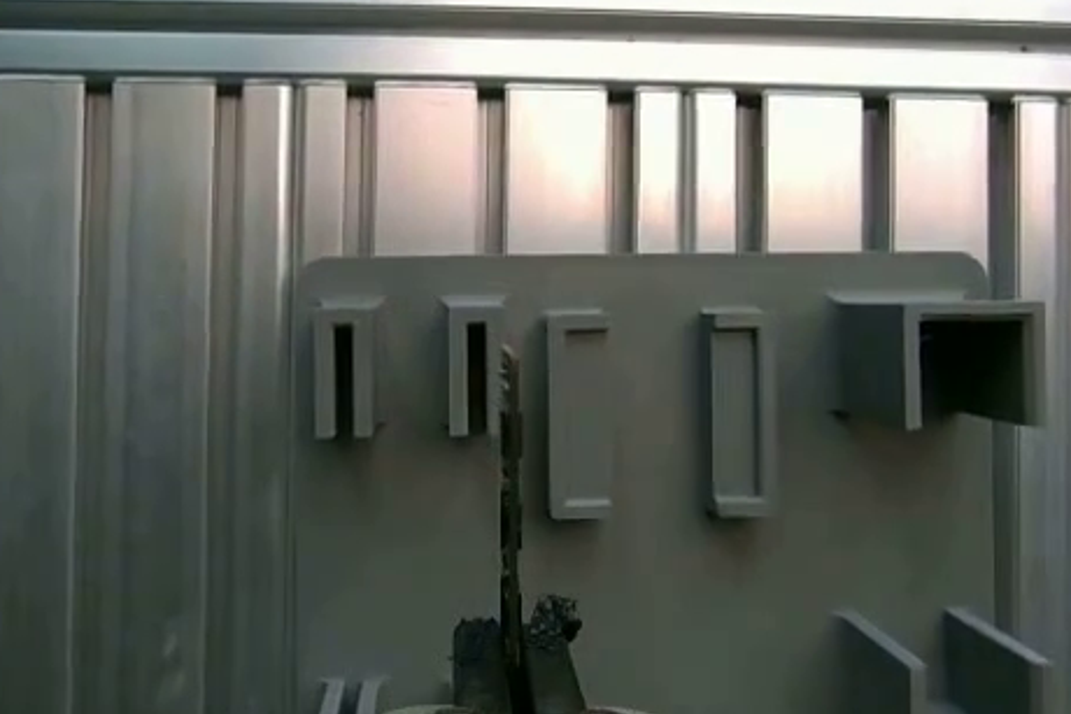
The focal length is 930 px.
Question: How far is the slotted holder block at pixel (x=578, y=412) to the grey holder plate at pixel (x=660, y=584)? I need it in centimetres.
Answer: 5.9 cm

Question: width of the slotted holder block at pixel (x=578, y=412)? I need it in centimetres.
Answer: 1.8 cm

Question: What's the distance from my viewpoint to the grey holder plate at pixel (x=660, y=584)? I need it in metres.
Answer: 0.272 m

